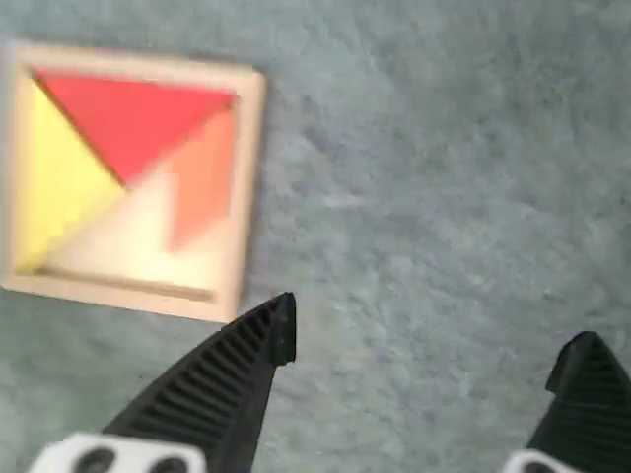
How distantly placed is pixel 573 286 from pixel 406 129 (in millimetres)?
110

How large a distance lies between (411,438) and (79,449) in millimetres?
198

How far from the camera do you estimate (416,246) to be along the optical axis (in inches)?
8.61

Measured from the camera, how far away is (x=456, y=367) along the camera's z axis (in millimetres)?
226

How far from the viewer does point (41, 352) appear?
24.9cm

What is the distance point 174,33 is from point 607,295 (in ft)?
0.80

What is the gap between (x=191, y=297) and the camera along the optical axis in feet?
0.77

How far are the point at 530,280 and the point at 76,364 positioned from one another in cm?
24.5

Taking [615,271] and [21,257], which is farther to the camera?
[21,257]

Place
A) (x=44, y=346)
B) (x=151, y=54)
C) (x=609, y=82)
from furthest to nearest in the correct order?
(x=44, y=346) > (x=151, y=54) > (x=609, y=82)

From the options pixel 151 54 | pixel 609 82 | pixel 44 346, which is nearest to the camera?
pixel 609 82

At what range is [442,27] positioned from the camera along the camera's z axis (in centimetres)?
20.4

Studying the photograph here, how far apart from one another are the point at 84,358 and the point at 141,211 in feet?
0.30

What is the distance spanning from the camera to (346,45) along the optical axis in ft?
0.69

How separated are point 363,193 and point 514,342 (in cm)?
10.5

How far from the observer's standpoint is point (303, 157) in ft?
0.71

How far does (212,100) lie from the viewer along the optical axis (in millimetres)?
213

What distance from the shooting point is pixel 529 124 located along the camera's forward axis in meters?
0.20

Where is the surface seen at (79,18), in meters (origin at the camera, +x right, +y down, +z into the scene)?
(-0.122, -0.109, 0.222)

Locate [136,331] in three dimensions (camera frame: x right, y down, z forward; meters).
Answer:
(-0.102, 0.051, 0.242)

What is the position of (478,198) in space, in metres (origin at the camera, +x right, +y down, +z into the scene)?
(0.073, -0.018, 0.212)

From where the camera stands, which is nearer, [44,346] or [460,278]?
[460,278]
